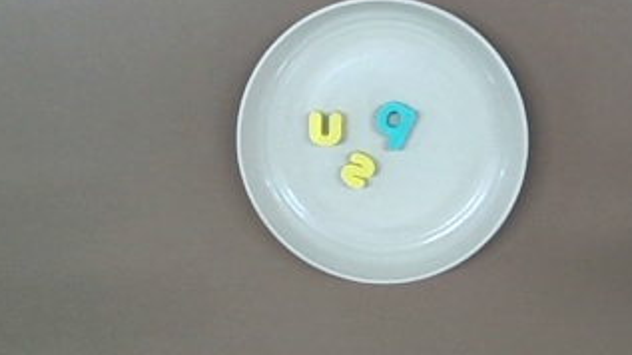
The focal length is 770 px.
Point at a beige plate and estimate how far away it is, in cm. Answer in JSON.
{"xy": [467, 220], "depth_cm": 54.2}
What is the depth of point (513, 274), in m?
0.555
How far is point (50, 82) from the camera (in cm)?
55.6
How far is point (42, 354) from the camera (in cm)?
58.4
